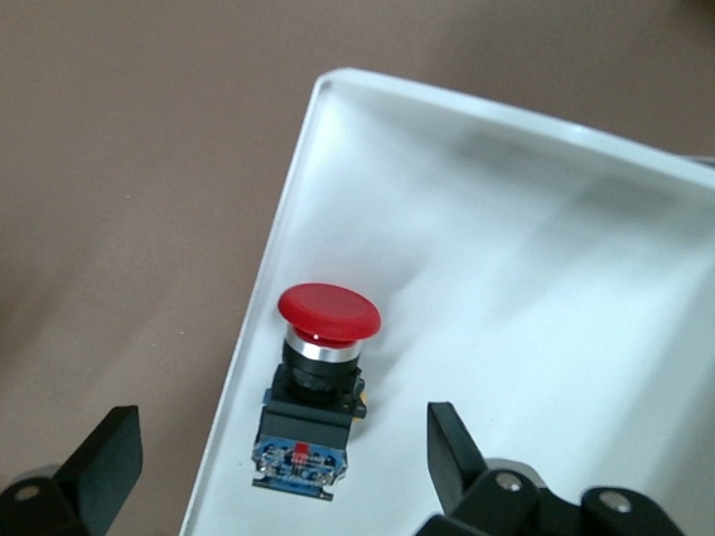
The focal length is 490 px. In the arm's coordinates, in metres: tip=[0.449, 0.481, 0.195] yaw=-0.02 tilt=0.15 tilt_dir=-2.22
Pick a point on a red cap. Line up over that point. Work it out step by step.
Red cap: at (331, 315)
Spot straight below the gripper: (292, 377)
Offset right in the image ≈ 0.014 m
Offset up in the image ≈ 0.026 m
Image right, in the arm's axes = (cos(yaw), sin(yaw)) = (cos(-0.02), sin(-0.02)) = (1.000, -0.020)
Image up, in the arm's axes = (-sin(yaw), cos(yaw)) = (0.020, 1.000)
Move = offset right * image right + offset up * image up = 0.014 * (1.000, -0.020) + 0.026 * (0.020, 1.000) = (0.015, 0.026) m
New position = tip + move = (0.449, 0.481) + (0.015, 0.026) = (0.464, 0.507) m
Length of the move = sqrt(0.015^2 + 0.026^2) = 0.030 m
Lined up before the move (within 0.02 m)? 0.030 >= 0.02, so no
